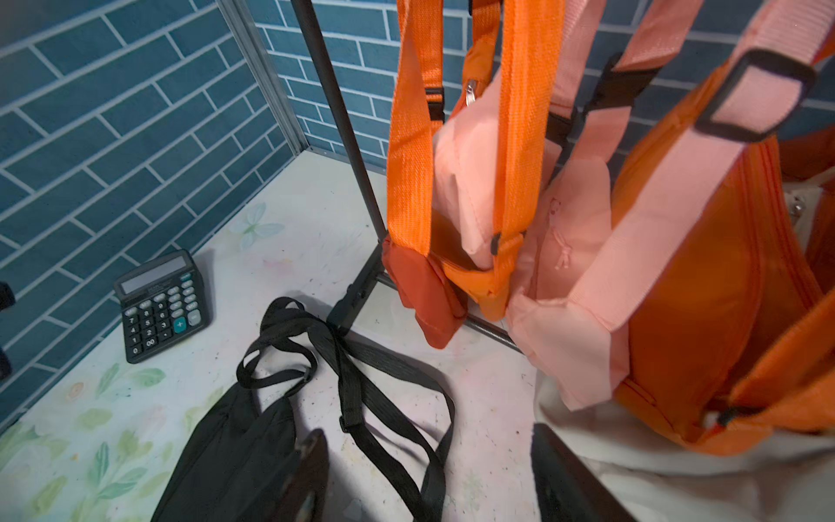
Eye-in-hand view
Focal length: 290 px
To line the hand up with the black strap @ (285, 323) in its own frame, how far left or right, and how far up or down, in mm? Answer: Left: 181 millimetres, then down: 143 millimetres.
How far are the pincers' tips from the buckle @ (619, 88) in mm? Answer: Roughly 293 millimetres.
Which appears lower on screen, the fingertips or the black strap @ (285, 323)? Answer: The fingertips.
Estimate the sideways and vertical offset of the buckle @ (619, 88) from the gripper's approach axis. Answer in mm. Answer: Right: 162 millimetres, then up: 106 millimetres.
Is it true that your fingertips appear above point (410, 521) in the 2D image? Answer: Yes.
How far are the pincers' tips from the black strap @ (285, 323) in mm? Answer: Roughly 341 millimetres.
